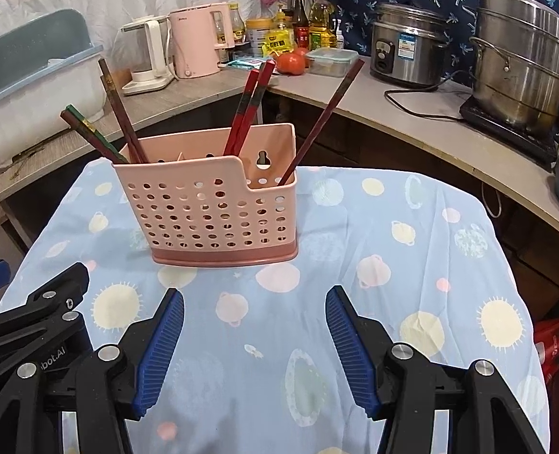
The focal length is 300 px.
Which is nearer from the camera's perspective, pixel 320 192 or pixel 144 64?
pixel 320 192

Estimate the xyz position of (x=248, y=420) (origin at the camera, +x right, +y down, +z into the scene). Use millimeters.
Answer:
(-24, 170, 222)

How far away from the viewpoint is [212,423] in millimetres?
218

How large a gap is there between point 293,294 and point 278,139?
169 millimetres

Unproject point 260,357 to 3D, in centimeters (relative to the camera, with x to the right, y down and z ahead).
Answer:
(-1.7, 12.5, 26.7)

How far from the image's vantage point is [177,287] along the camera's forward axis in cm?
32.9

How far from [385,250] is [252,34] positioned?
950mm

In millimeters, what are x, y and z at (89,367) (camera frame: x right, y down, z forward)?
(-51, 39, 62)

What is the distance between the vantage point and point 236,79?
2.495ft

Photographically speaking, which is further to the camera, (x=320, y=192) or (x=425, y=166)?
(x=425, y=166)

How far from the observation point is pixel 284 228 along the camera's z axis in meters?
0.331

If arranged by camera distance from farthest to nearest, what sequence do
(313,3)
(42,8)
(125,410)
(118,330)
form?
(313,3), (42,8), (118,330), (125,410)

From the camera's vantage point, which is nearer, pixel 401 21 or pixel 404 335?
pixel 404 335

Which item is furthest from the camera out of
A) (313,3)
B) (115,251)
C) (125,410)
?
(313,3)

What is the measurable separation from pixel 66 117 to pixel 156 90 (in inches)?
24.75

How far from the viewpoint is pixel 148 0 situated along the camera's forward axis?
2.292 ft

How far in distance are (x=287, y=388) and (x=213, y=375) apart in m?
0.071

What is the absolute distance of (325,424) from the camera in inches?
8.50

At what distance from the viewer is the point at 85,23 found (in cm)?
50.6

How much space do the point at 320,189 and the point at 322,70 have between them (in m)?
0.615

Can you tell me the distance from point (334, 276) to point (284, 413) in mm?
162

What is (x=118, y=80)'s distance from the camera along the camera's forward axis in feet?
2.567

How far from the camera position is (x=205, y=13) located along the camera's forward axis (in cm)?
69.4
